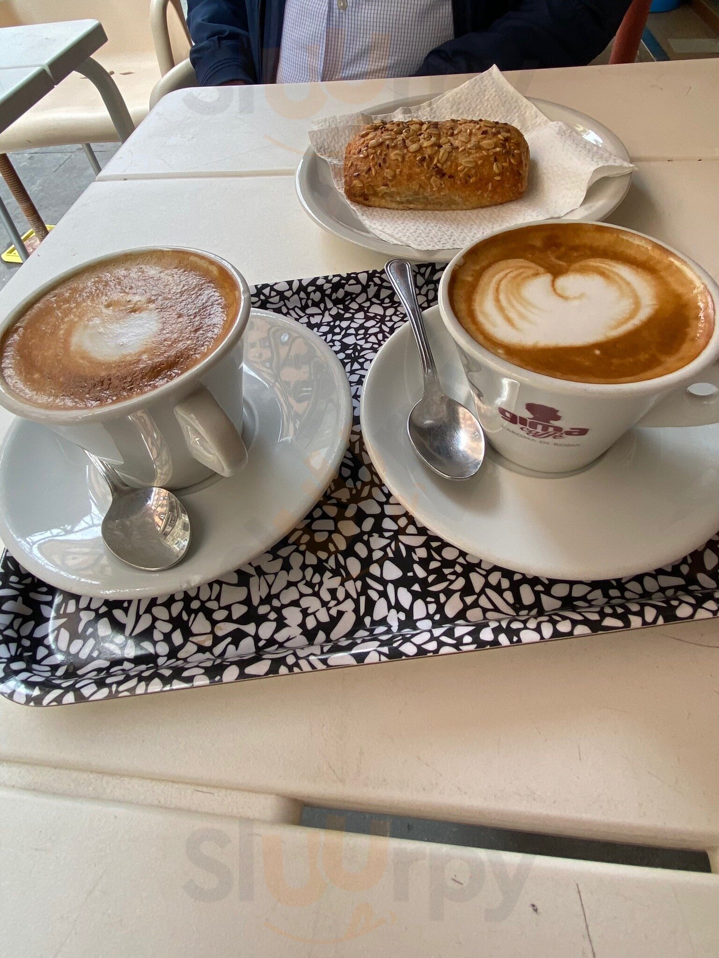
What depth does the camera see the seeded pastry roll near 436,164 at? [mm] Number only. 378
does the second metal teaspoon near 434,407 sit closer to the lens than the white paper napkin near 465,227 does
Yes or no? yes
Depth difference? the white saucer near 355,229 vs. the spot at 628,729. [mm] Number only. 171
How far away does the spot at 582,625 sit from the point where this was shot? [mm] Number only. 215
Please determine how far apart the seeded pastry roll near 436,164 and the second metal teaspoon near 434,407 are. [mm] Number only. 190
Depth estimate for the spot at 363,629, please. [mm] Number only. 233
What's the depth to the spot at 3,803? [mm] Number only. 208
